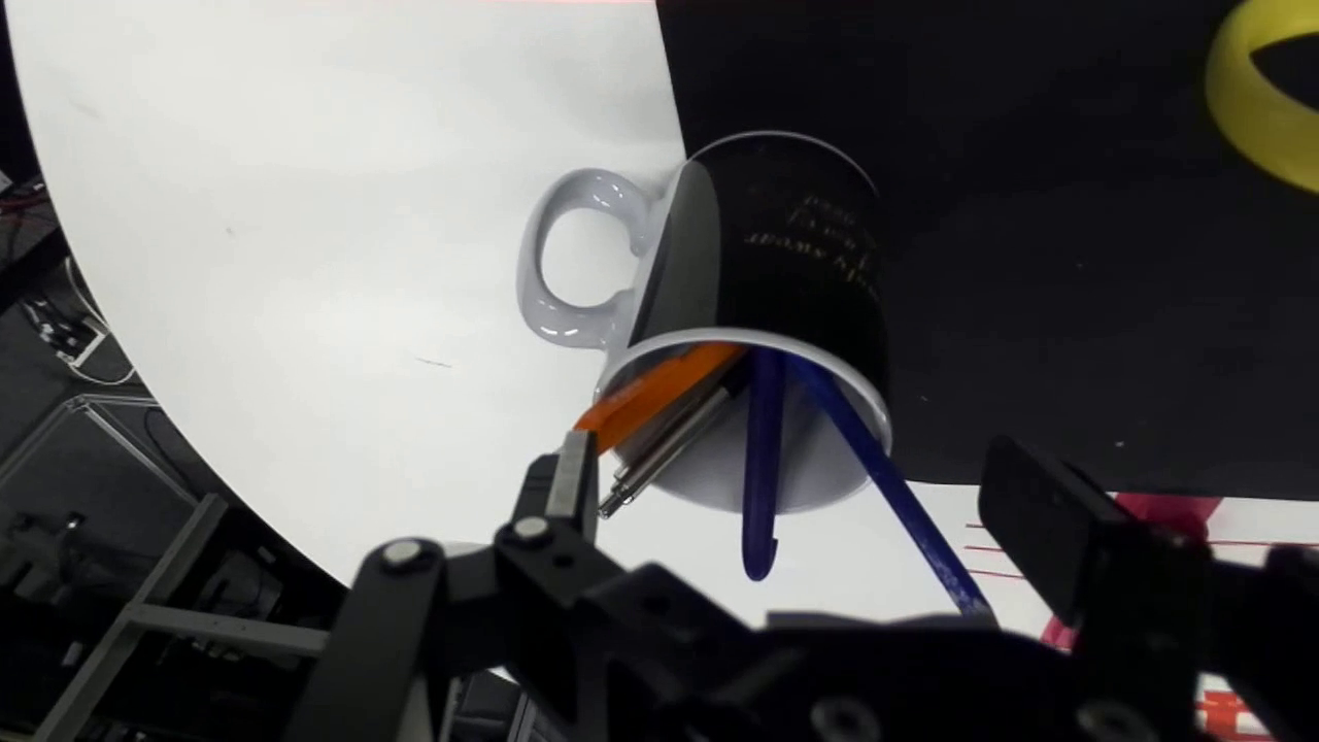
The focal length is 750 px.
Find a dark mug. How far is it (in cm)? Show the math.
Location: (753, 240)
Edges: (524, 235), (879, 297)
Apparent size = √((879 − 524)² + (297 − 235)²) = 360 px
Physical size ≈ 11.1 cm
Depth = focal length × physical size ÷ apparent size = 750 × 11.1 ÷ 360 = 23.1 cm
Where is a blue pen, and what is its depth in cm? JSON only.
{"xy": [913, 518], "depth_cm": 20.0}
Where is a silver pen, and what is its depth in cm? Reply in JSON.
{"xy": [662, 449], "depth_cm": 23.6}
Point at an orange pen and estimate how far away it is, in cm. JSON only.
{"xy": [624, 410], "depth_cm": 21.7}
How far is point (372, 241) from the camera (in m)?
0.345
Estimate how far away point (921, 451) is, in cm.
37.3
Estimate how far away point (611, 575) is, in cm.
10.5
